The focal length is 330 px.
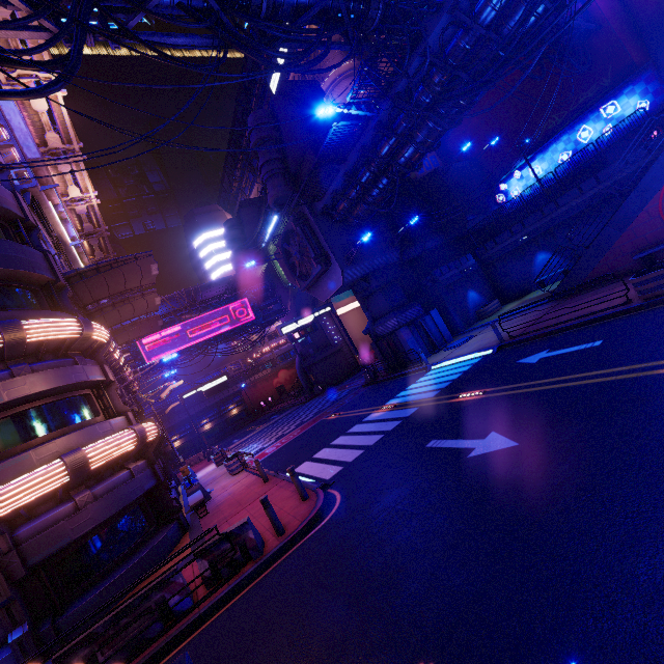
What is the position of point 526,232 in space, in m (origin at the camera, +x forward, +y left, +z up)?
(24.80, -14.53, 7.40)

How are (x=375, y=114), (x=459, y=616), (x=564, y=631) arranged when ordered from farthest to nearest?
(x=375, y=114), (x=459, y=616), (x=564, y=631)

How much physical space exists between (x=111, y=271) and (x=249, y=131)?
19228 millimetres

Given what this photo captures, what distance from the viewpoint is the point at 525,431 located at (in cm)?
767

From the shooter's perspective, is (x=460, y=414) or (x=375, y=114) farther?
(x=375, y=114)

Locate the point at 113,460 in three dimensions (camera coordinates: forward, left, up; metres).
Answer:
(11.62, 7.65, -4.49)

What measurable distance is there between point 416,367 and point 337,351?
2128 cm

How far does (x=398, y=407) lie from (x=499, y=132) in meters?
28.5

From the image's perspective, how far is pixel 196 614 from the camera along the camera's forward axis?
7168 millimetres

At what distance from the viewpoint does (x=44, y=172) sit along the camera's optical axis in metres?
16.3

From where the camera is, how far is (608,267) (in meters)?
16.5

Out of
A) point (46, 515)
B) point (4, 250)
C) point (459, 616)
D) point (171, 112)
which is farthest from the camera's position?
point (171, 112)

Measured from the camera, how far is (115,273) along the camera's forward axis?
17.5 meters

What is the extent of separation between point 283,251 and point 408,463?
19433 millimetres

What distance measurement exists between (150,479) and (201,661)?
848cm

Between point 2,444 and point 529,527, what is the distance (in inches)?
565

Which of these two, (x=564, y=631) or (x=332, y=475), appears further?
(x=332, y=475)

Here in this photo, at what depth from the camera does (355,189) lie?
1936cm

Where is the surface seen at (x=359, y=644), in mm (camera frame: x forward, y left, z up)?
(4613, -382, -4347)

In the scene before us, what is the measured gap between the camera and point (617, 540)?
4.11m

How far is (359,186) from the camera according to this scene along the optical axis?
62.4 feet

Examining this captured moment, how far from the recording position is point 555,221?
23.0 m

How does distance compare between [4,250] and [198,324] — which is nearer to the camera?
[4,250]
